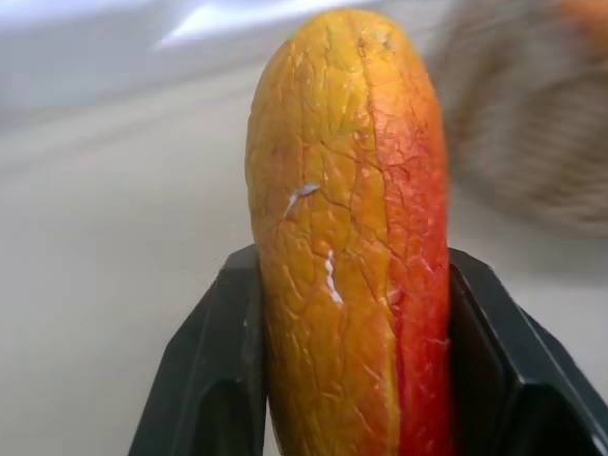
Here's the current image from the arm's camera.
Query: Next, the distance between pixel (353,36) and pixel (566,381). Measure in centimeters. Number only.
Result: 6.6
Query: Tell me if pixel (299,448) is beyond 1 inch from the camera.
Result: yes
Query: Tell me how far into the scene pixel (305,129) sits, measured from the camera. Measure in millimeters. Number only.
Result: 70
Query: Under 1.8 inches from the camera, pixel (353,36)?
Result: no
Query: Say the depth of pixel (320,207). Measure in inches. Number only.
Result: 2.6
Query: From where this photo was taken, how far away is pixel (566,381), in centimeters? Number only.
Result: 5.7
